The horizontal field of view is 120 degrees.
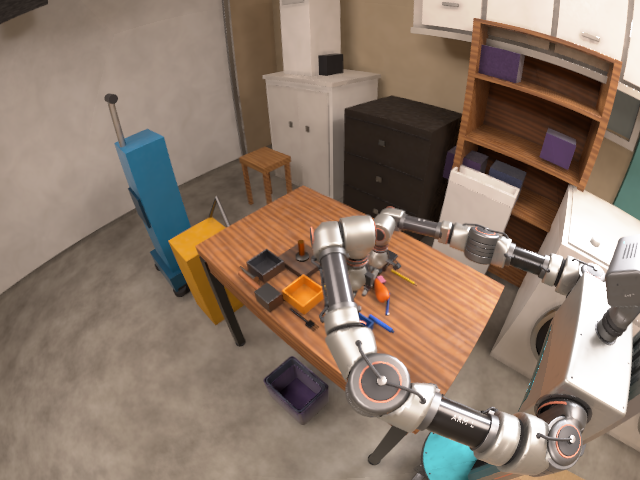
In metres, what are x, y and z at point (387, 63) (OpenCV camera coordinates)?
(0.689, -1.801, 2.697)

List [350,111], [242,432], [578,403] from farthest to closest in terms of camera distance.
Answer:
[350,111], [242,432], [578,403]

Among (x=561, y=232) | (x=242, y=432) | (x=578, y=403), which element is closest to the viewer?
(x=578, y=403)

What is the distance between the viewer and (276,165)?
2657 millimetres

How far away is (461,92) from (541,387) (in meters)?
2.63

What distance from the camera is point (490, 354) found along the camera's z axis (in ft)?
5.52

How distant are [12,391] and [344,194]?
344.1 centimetres

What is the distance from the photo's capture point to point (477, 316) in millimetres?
1003

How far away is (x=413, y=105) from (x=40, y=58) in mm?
3512

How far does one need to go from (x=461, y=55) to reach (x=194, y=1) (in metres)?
2.85

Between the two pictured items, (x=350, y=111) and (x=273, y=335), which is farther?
(x=350, y=111)

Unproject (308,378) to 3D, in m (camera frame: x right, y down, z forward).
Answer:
(-0.062, 0.742, 1.515)

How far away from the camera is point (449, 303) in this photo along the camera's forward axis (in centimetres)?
106.1

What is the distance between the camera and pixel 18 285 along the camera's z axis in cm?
217.8

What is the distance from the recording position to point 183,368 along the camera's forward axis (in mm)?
1698

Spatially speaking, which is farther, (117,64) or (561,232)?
(117,64)

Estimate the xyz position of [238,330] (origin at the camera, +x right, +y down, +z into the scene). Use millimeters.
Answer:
(-497, 552, 1756)

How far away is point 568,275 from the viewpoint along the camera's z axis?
2.122 feet

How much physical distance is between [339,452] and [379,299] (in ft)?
3.07

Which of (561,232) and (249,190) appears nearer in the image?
(561,232)

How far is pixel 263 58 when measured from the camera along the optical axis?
3.55 m

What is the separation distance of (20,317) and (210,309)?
7.294ft

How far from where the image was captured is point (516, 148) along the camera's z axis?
1741mm
